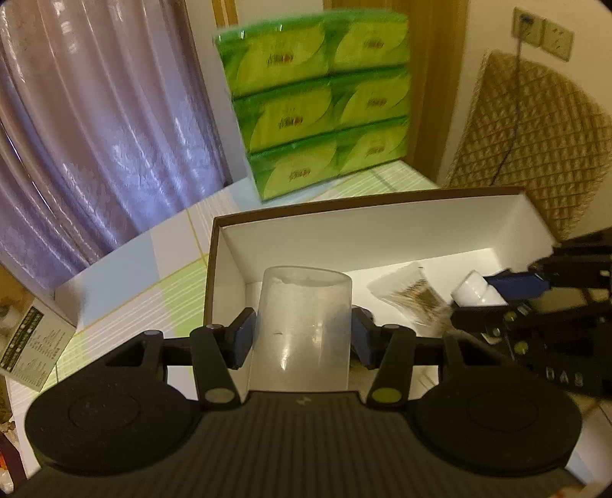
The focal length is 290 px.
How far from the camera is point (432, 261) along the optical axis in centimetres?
33.9

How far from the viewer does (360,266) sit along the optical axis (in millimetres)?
334

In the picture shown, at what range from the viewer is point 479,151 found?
0.676 m

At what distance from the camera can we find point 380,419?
0.053 metres

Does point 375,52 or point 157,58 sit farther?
point 157,58

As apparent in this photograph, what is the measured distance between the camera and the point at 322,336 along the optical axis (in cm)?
12.5

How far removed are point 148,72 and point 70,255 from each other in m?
0.878

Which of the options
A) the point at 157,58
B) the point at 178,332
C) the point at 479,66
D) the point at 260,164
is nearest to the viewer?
the point at 178,332

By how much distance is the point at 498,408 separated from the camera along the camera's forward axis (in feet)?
0.159

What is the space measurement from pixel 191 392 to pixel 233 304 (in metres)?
0.113

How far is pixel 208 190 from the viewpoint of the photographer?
1.324 m

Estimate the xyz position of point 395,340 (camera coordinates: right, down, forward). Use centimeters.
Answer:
(3.0, 3.1, 8.9)

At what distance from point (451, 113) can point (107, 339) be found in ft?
3.328

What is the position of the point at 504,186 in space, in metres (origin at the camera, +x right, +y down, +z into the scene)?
(0.217, -0.066, 0.252)

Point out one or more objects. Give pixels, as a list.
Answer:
- clear plastic cup (302, 326)

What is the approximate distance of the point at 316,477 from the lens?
0.126 feet

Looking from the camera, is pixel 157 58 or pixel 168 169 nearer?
pixel 157 58

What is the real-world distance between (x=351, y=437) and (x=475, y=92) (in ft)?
2.756
